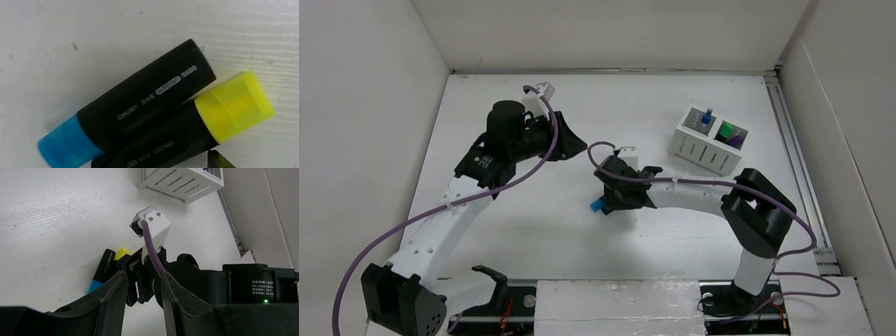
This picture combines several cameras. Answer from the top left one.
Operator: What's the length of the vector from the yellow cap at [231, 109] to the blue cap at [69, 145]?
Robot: About 8.8 cm
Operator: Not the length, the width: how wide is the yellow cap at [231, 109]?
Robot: About 3.3 cm
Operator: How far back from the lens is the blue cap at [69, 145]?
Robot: About 14.9 cm
